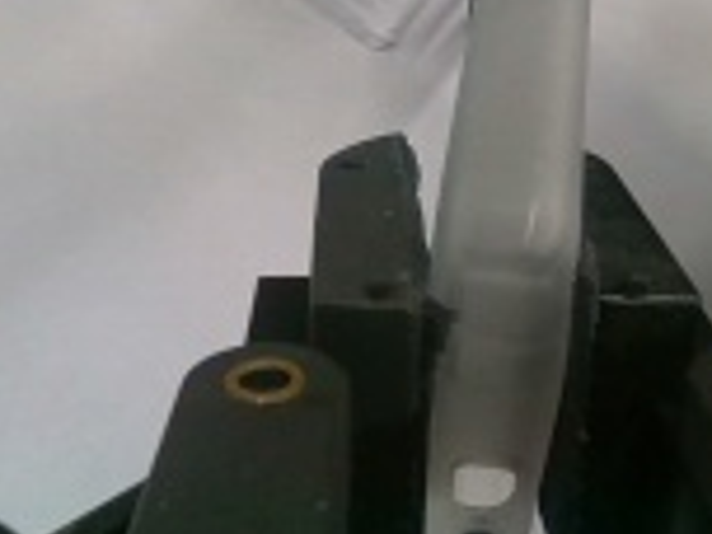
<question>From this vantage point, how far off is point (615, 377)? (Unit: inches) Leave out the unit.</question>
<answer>3.0</answer>
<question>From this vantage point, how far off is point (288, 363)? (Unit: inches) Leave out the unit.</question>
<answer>3.0</answer>
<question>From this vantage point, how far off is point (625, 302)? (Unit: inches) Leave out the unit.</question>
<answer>3.0</answer>
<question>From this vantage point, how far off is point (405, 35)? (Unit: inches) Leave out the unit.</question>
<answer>13.8</answer>
